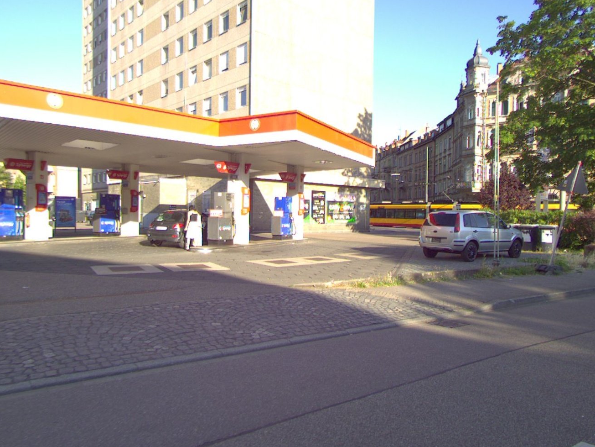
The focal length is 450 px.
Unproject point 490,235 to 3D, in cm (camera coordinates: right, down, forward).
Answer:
(602, 37, 1456)

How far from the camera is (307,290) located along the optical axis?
8.45 m

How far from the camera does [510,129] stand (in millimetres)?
24937

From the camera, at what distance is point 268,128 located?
14868 millimetres

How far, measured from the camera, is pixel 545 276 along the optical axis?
11690 mm

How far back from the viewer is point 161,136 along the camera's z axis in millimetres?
14227

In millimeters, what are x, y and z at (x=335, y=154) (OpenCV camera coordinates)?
(1514, -2670, 18200)

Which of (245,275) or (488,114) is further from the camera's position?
(488,114)

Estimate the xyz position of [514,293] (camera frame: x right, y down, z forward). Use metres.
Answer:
(4.24, 1.33, 9.15)

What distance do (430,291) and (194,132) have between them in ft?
31.3

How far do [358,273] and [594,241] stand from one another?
9232 mm

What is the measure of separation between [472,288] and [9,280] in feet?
30.7

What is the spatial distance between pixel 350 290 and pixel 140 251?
29.0 feet

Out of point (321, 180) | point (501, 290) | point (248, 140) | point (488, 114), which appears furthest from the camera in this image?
point (488, 114)

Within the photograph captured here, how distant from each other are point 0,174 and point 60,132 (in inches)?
2861

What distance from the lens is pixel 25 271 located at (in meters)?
9.69

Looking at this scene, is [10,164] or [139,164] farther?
[139,164]

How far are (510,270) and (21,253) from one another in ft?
45.9

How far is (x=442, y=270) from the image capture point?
35.8ft

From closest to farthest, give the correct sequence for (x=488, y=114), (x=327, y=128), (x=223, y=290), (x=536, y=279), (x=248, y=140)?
1. (x=223, y=290)
2. (x=536, y=279)
3. (x=248, y=140)
4. (x=327, y=128)
5. (x=488, y=114)

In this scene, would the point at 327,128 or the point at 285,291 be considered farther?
the point at 327,128

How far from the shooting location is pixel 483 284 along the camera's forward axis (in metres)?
10.2

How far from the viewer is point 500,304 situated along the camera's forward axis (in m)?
8.60
